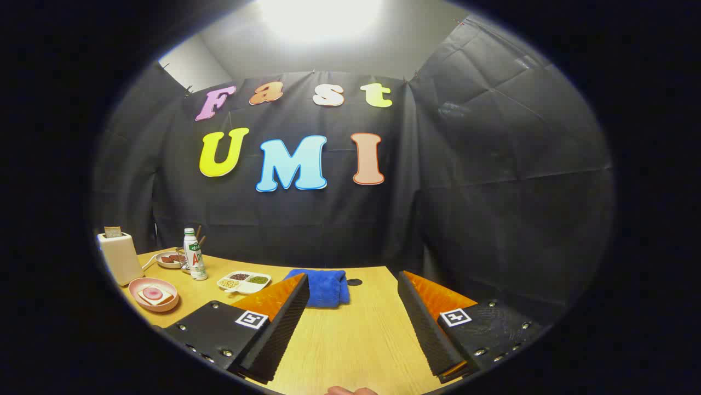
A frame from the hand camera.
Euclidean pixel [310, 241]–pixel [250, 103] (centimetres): 99.8
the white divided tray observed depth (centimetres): 43.7
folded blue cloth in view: yes
